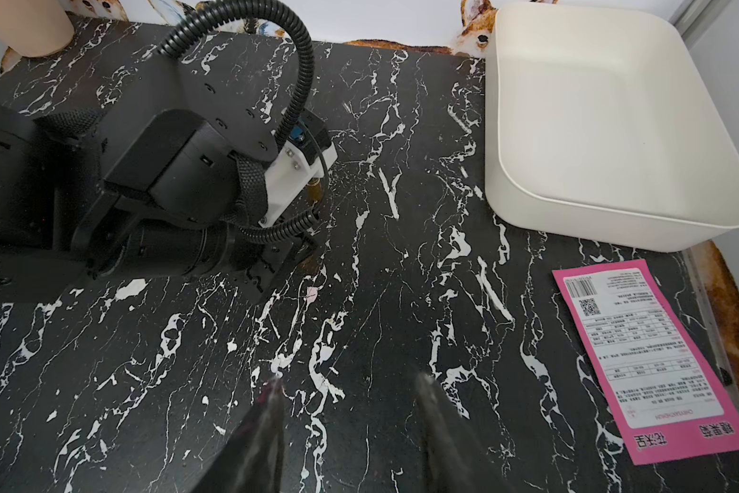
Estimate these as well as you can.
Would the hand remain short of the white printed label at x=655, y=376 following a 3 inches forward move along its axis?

Yep.

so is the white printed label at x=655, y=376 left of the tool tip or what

Nope.

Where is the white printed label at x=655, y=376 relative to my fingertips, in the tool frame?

11.8 inches to the right; 7.4 inches down; 6.1 inches forward.

